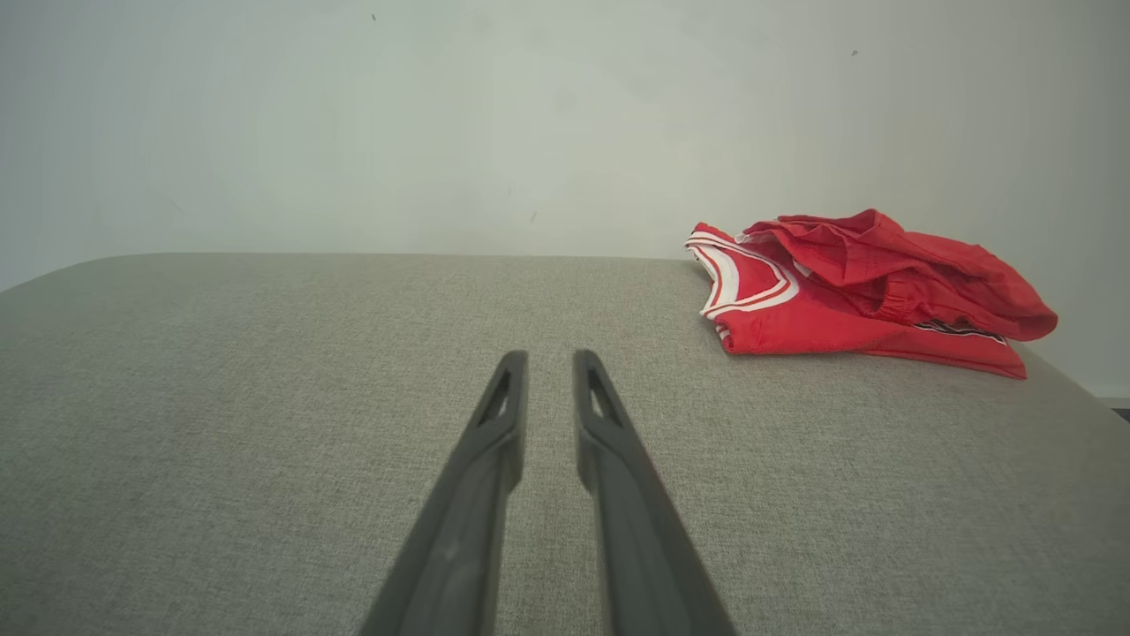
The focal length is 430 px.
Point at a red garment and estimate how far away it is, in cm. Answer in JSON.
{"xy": [912, 276], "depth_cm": 27.0}
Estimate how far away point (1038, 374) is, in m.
0.273
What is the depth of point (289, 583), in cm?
16.3
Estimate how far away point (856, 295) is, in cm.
29.2
